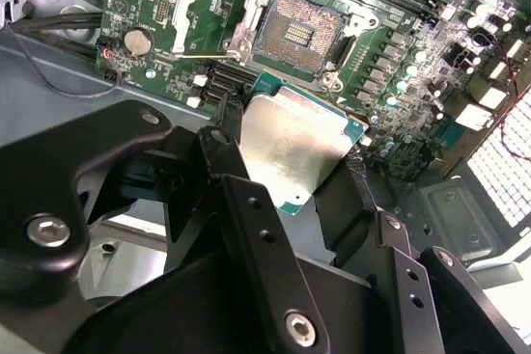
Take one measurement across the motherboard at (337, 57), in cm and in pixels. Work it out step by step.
Real size ≈ 33.0 cm
Edge pixels: (97, 57), (529, 57)
Apparent size = 529 - 97 = 432 px
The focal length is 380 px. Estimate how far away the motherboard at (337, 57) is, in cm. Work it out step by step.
Depth = focal length × real size / apparent size = 380 × 33.0 / 432 = 29.0 cm
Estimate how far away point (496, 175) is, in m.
0.276
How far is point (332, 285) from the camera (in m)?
0.086
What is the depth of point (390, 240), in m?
0.110
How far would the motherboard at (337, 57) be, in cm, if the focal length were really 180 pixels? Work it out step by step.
Depth = focal length × real size / apparent size = 180 × 33.0 / 432 = 13.8 cm
